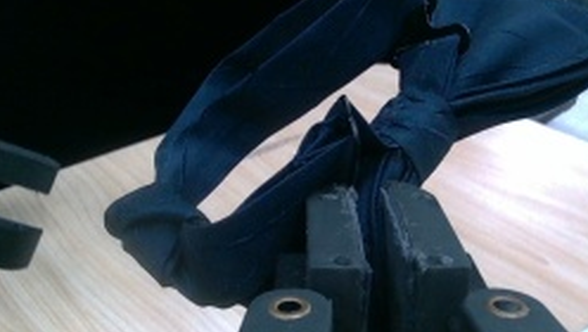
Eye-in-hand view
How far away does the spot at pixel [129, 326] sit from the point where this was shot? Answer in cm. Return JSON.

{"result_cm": 27.9}

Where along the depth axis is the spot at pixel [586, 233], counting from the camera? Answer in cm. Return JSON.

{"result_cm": 34.7}

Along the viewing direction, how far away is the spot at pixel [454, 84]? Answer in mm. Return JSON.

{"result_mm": 104}

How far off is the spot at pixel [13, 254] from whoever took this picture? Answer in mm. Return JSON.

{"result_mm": 253}

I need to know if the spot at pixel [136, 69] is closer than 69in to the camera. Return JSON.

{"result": true}

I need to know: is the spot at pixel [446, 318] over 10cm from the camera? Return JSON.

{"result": false}

